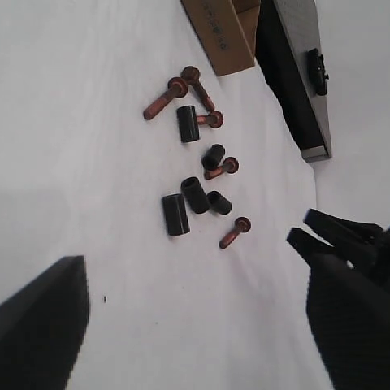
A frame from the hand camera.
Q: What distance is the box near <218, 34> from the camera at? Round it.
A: The depth is 45 cm.
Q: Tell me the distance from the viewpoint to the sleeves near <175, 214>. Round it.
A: Maybe 34 cm.
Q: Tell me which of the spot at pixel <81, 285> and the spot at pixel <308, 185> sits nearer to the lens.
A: Looks like the spot at pixel <81, 285>.
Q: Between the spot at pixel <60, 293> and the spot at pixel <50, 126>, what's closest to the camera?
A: That's the spot at pixel <60, 293>.
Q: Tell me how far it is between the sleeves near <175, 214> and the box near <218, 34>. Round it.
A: It comes to 24 cm.
